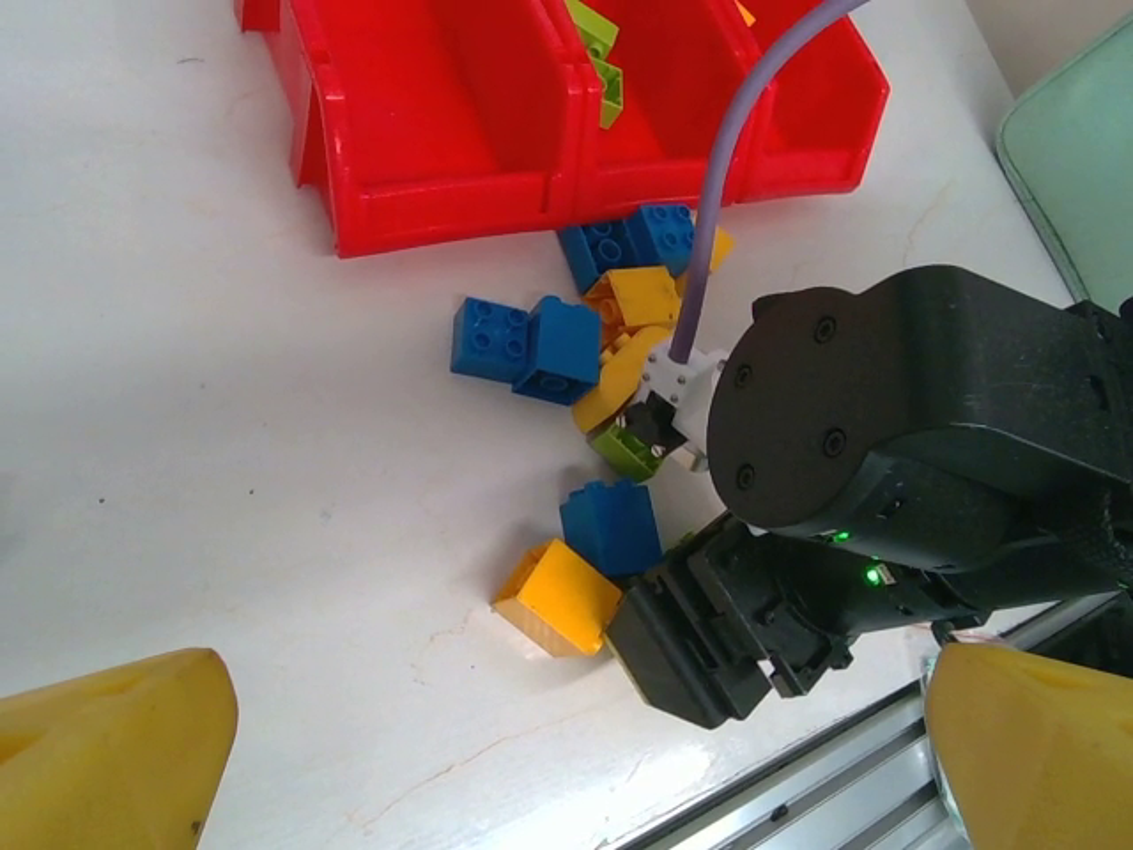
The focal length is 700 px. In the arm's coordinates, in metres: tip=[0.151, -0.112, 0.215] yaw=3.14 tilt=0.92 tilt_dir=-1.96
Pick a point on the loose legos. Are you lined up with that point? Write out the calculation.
Loose legos: pixel (602, 383)
Going straight down, the gripper lands at: (342, 696)
Error right in the image ≈ 0.099 m
Error up in the image ≈ 0.138 m
Image right, in the arm's axes = (cos(yaw), sin(yaw)) = (cos(3.14), sin(3.14)) = (-1.000, 0.002)
Image up, in the arm's axes = (-sin(yaw), cos(yaw)) = (-0.002, -1.000)
Move = error right × image right + error up × image up = 0.099 × (-1.000, 0.002) + 0.138 × (-0.002, -1.000) = (-0.099, -0.138) m
Goal = tip + move = (0.151, -0.112) + (-0.099, -0.138) = (0.052, -0.250) m
Distance to move = √((-0.099)² + (-0.138)²) = 0.170 m
Lined up (within 0.02 m)? 0.170 ≥ 0.02, so no
